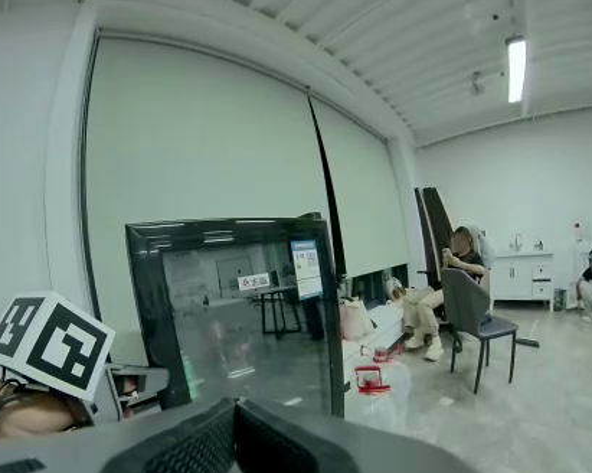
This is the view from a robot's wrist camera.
camera to the point at column 75, row 277 distance pls
(A) 46 centimeters
(B) 21 centimeters
(A) 46 centimeters
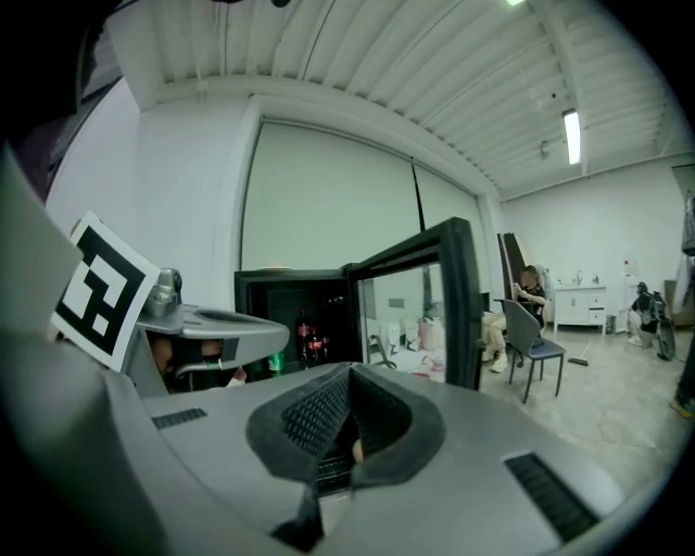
camera to the point at column 466, row 191 distance pls
(A) 32 centimeters
(B) 245 centimeters
(C) 63 centimeters
(D) 124 centimeters
(B) 245 centimeters
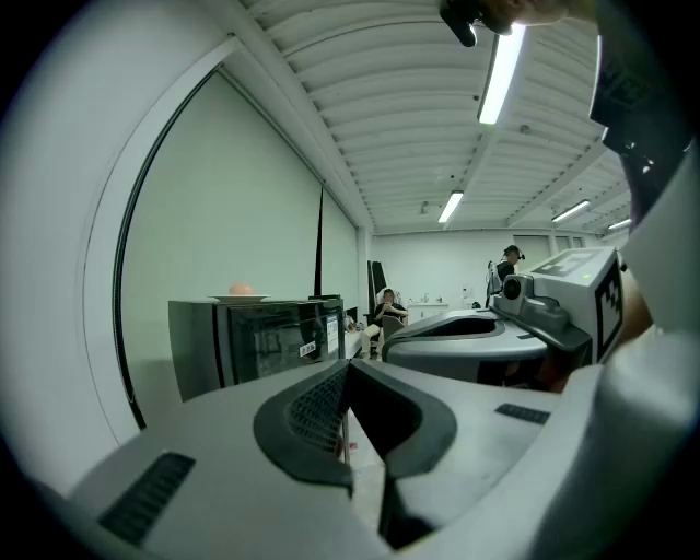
camera to the point at column 253, row 241 distance pls
(A) 105 centimeters
(B) 160 centimeters
(A) 105 centimeters
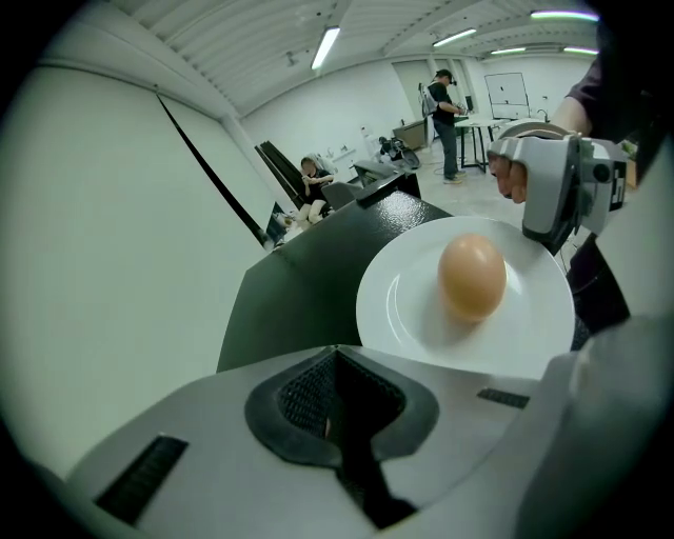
camera to the point at column 214, row 236 distance pls
(A) 82 centimeters
(B) 159 centimeters
(A) 82 centimeters
